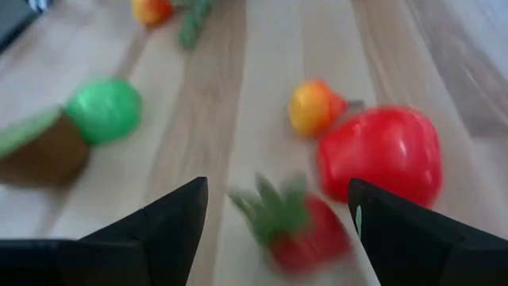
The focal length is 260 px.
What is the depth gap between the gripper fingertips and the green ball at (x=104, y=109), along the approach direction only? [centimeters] 6.0 centimeters
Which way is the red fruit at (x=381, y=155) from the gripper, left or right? right
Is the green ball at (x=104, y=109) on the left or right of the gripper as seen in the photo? left
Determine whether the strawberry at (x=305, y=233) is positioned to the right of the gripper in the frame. yes
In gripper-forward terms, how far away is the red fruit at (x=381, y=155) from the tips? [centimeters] 1.0 centimeters
